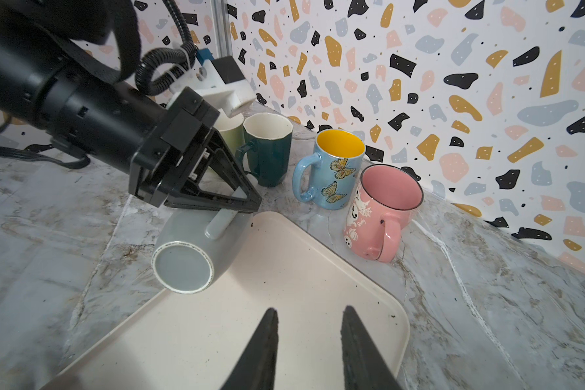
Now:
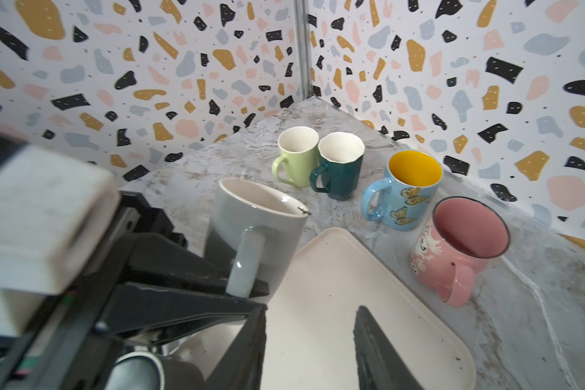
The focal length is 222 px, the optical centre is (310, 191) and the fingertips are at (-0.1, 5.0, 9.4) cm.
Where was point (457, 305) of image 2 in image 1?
[388, 260]
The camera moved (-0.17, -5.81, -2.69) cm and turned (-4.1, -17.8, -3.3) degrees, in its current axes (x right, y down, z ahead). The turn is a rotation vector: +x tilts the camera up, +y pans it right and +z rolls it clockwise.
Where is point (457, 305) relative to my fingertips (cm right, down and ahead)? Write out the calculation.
Same point in image 1: (388, 260)
Lens distortion: small
Corrected for the turn = (388, 260) rotated by (4.1, 17.8, 3.3) degrees = (470, 261)
Parallax in y = 261 − 305 = -44 px
Pixels from centre = 261 − 191 = 70 px
Depth = (focal length × move down − pixels from centre × move ahead) ÷ parallax = (222 × (-5.81) − 70 × (-2.69)) ÷ (-44) = (-1289.82 − (-188.3)) ÷ (-44) = -1101.52 ÷ (-44) = 25.0 cm
Right of the camera ≈ 16.6 cm
Down from the camera ≈ 12.0 cm
Offset = (right, down, depth) − fingertips = (16.6, 12.0, 25.0) − (-0.1, 5.0, 9.4) = (16.7, 7.0, 15.6) cm
If I closed now, would that point be between the fingertips? no
